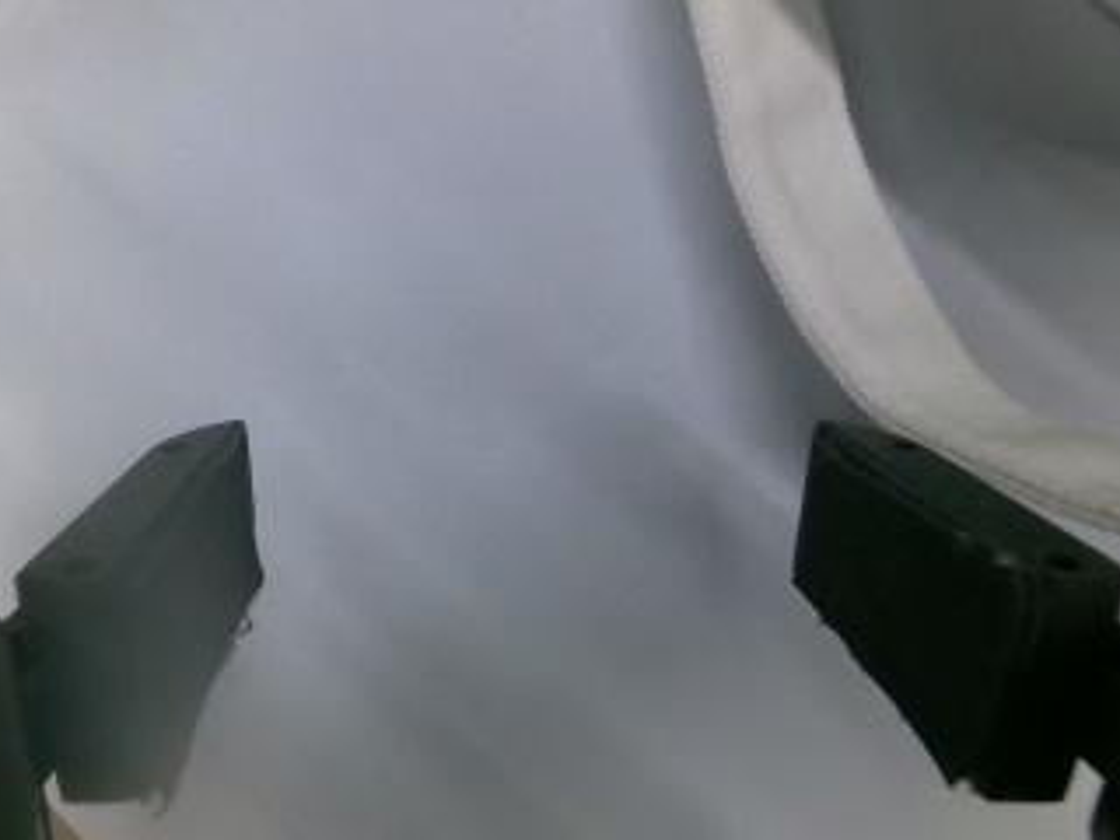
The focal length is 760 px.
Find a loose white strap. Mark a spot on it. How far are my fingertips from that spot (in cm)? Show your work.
Where the fingertips would meet: at (521, 463), depth ≈ 11.2 cm
Loose white strap: at (841, 264), depth ≈ 11.9 cm
Ahead = object depth − fingertip depth = 11.9 − 11.2 = 0.7 cm
Right of the fingertips ≈ 5.1 cm
Down from the fingertips ≈ -3.1 cm
Straight-line distance = √(ahead² + right² + down²) = √(0.7² + 5.1² + (-3.1)²) = 6.0 cm
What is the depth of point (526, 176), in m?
0.139
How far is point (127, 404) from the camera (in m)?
0.151
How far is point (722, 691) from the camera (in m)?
0.145
